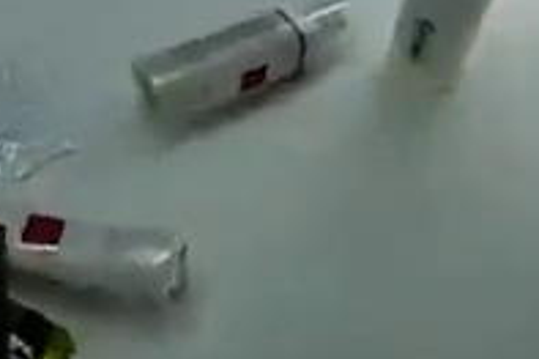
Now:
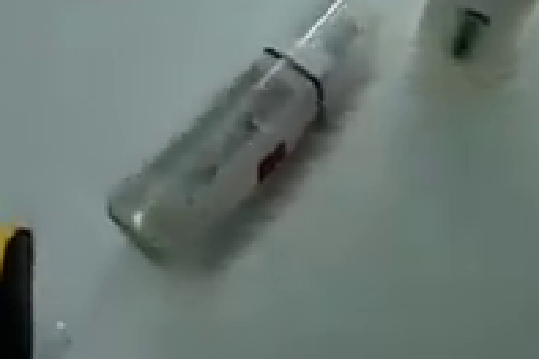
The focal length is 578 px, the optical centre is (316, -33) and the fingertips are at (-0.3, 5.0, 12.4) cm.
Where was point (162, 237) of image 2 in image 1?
[165, 101]
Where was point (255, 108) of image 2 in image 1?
[256, 41]
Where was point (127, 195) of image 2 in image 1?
[150, 64]
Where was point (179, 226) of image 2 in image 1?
[182, 97]
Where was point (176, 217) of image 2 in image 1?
[177, 80]
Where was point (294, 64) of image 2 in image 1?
[292, 24]
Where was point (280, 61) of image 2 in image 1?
[284, 20]
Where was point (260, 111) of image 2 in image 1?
[258, 42]
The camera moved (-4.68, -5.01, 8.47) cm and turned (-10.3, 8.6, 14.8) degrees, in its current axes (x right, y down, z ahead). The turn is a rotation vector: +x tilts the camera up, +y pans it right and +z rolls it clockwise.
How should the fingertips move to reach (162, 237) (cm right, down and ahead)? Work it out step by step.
Same point in image 1: (165, 101)
Lens distortion: too large to triangulate
Depth: about 15.9 cm
Right of the camera: about -4.7 cm
Down from the camera: about 8.3 cm
From the fingertips = (right, down, depth) - fingertips = (-4.7, 8.3, 15.9) - (-0.3, 5.0, 12.4) = (-4.4, 3.3, 3.5) cm
Would closing now pinch that exact spot? no
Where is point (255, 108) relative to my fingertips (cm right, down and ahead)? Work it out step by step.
Same point in image 1: (256, 41)
Lens distortion: small
With the camera's turn undone = (256, 41) rotated by (10.3, -8.6, -14.8) degrees = (176, -37)
Shift in y = -37 - 108 = -145 px
Pixels from centre = -37 - (-33) = -4 px
Depth = (focal length * move down - pixels from centre * move ahead) / shift = (578 * (-5.01) - (-4) * 8.47) / (-145) = (-2895.78 - (-33.88)) / (-145) = -2861.9 / (-145) = 19.7 cm
Right of the camera = (x - centre x) * depth / focal length = (255 - 316) * 19.7 / 578 = -2.1 cm
Down from the camera = (y - centre y) * depth / focal length = (108 - (-33)) * 19.7 / 578 = 4.8 cm
From the fingertips = (right, down, depth) - fingertips = (-2.1, 4.8, 19.7) - (-0.3, 5.0, 12.4) = (-1.8, -0.2, 7.3) cm
Would closing now pinch that exact spot? no
